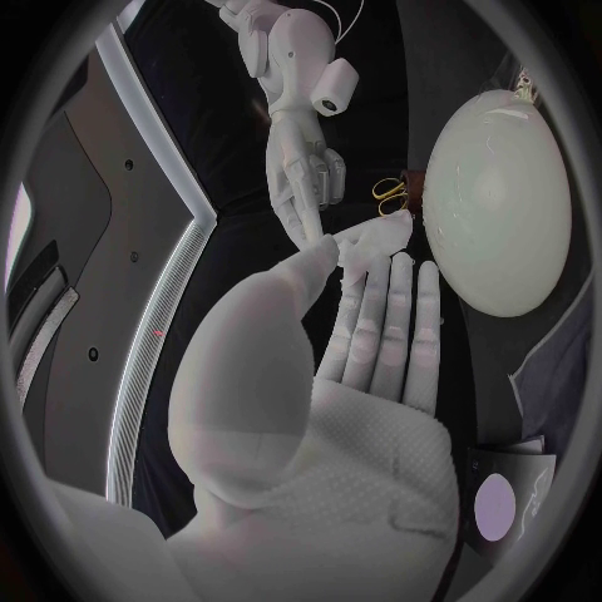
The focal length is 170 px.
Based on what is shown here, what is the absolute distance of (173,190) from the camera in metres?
1.08

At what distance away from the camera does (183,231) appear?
123.5 centimetres

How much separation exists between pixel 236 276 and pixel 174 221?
0.80 metres

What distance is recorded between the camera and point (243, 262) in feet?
3.49

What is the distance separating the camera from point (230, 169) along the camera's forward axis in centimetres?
110.4

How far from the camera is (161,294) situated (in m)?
1.09

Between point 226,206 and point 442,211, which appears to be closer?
point 442,211

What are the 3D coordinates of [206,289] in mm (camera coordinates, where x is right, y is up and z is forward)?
(-694, 80, 1111)

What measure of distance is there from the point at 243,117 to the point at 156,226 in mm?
949

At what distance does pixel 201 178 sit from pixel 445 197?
1732mm

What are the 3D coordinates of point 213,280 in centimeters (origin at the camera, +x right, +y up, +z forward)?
(-63.6, 12.9, 111.9)

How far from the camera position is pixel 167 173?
1.00 m

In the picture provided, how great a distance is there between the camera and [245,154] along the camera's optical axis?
0.99 meters

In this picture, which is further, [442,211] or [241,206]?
[241,206]

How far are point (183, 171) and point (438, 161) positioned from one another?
1738 millimetres

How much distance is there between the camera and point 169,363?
970 mm

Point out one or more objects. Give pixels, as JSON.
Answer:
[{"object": "pale green balloon", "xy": [496, 207]}]

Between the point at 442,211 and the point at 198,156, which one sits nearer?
the point at 442,211
